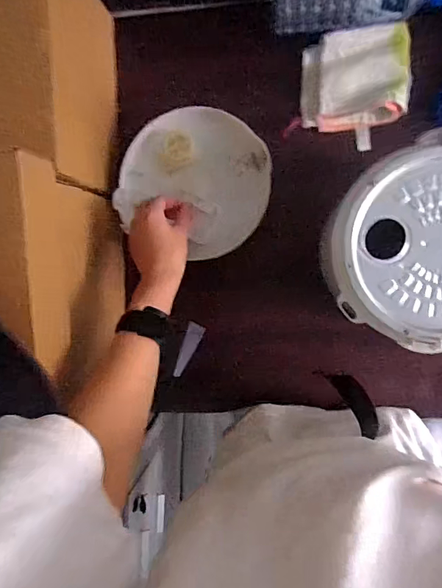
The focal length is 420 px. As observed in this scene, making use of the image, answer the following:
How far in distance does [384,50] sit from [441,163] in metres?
0.250

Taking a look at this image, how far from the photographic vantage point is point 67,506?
0.866ft

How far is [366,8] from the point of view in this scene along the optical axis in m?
0.546

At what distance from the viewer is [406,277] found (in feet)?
1.398

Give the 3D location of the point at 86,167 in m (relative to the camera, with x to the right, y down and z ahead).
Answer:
(-0.173, -0.162, 0.540)

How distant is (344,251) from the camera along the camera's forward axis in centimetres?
42.9

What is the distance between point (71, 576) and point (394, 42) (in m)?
0.665

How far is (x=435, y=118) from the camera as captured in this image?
601mm

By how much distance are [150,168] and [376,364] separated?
44.3 cm

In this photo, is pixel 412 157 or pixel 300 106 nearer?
pixel 412 157

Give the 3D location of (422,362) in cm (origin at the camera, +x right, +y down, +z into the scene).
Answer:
(29.8, 10.1, 62.6)

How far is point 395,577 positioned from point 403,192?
32.5cm

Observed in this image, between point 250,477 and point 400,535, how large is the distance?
0.138 metres

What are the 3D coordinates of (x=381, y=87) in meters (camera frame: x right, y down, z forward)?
(0.217, -0.279, 0.571)

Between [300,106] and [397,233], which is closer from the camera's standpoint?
[397,233]

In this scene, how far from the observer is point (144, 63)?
626 millimetres

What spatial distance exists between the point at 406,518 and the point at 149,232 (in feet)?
1.217

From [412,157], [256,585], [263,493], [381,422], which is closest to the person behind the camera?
[256,585]

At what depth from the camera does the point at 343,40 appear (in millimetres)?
565

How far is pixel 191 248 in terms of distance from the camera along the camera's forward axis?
1.852ft

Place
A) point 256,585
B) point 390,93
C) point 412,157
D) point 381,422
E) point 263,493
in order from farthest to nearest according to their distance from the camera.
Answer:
1. point 390,93
2. point 381,422
3. point 412,157
4. point 263,493
5. point 256,585

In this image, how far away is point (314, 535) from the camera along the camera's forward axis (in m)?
0.271

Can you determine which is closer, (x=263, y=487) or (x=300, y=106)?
(x=263, y=487)
